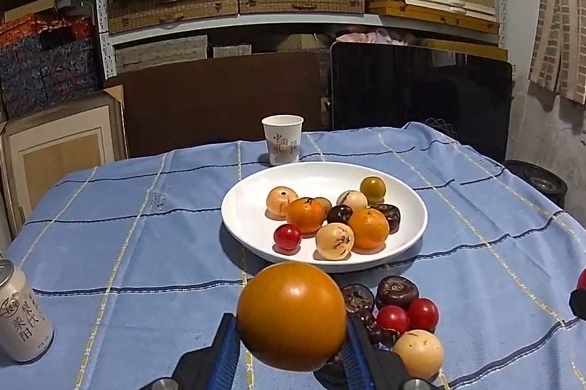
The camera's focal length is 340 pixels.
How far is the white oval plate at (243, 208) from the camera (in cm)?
41.1
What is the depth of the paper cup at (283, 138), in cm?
60.0
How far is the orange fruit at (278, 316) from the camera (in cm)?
10.8
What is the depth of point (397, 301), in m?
0.30
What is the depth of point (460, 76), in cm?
131.9
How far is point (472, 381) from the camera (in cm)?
23.9
